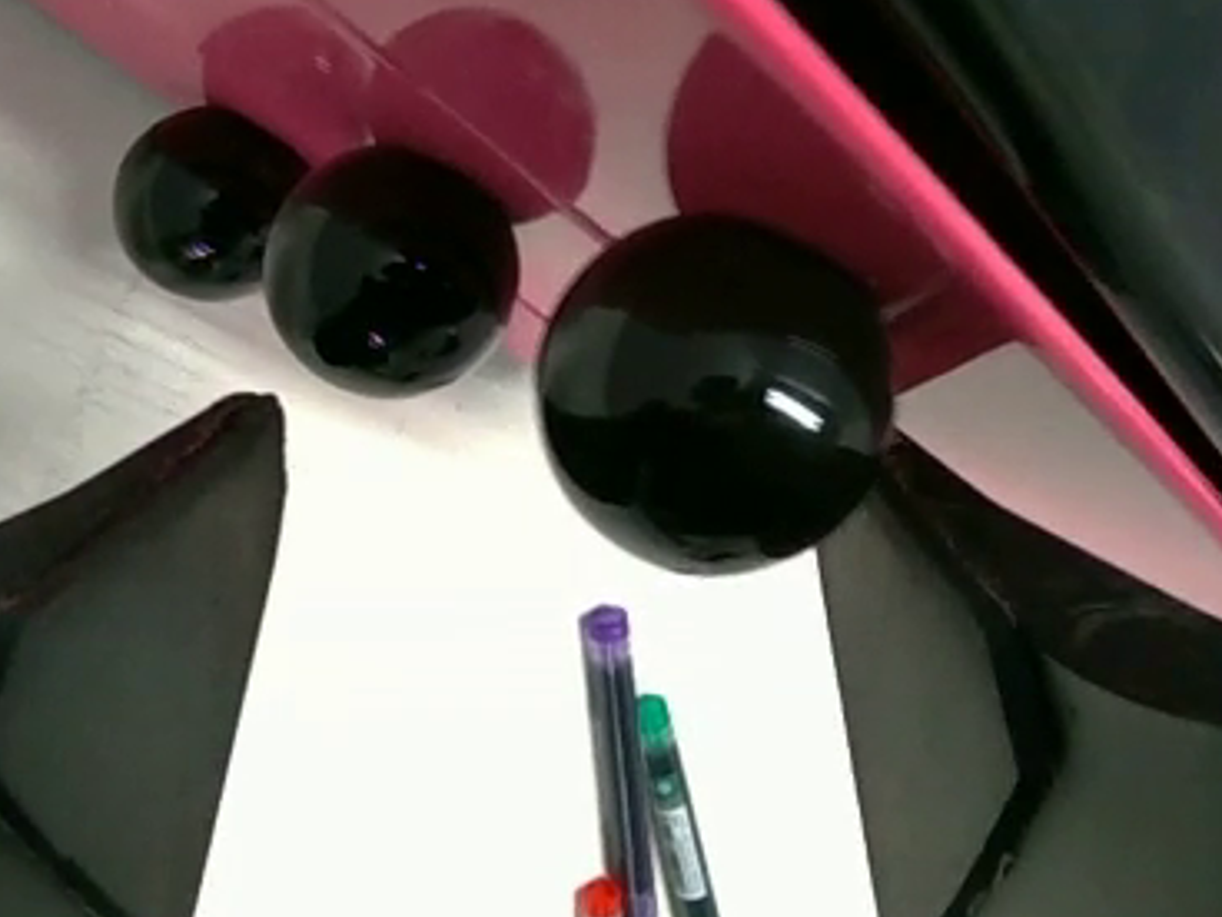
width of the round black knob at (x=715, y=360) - 0.030 meters
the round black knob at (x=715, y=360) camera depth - 0.106 meters
